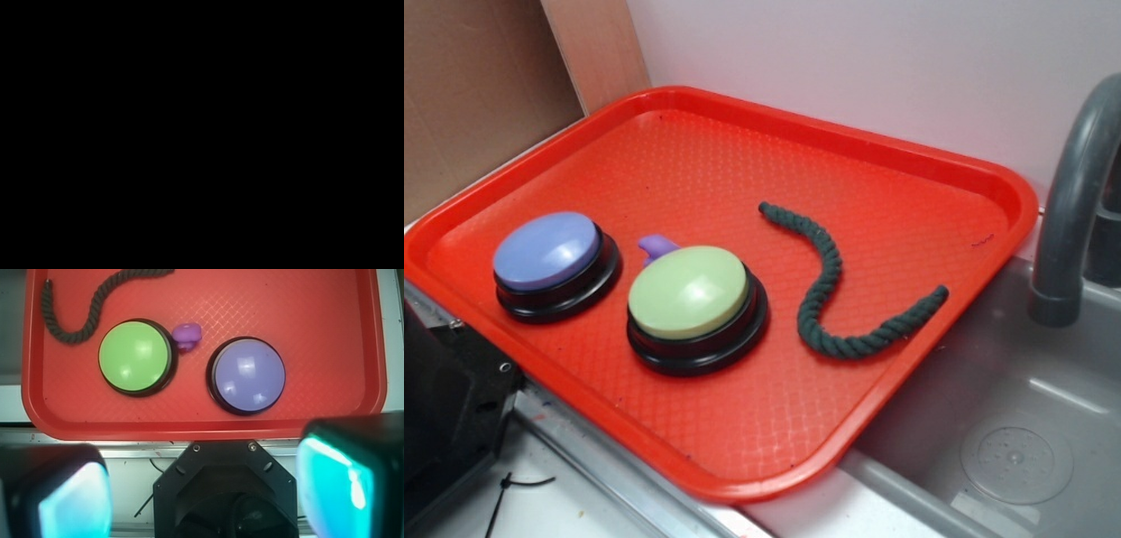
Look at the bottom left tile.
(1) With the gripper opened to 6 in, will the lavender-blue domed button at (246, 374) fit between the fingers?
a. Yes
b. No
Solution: a. Yes
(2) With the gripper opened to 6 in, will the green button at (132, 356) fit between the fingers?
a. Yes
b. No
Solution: a. Yes
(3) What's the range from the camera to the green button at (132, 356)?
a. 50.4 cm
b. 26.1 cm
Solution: b. 26.1 cm
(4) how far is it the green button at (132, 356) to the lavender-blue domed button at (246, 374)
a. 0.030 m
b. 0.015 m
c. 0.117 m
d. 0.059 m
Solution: c. 0.117 m
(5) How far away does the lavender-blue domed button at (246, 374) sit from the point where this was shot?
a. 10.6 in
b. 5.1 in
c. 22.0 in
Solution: a. 10.6 in
